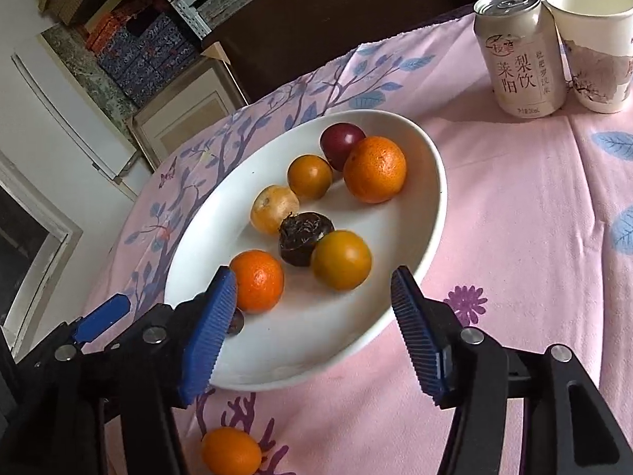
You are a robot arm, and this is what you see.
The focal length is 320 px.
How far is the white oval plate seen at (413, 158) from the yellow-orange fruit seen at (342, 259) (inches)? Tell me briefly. 3.5in or so.
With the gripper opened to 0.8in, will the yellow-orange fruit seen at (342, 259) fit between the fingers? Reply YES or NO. NO
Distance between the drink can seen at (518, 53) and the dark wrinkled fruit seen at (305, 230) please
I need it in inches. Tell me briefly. Roughly 7.7in in a straight line.
